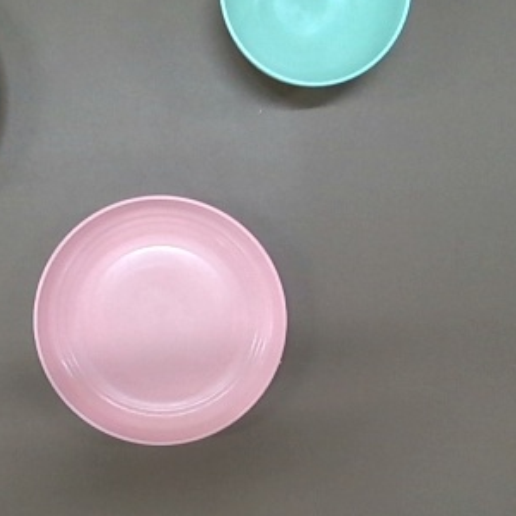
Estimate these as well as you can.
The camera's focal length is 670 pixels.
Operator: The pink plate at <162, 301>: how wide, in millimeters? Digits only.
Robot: 197
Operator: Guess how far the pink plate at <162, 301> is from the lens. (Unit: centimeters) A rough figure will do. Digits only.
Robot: 54
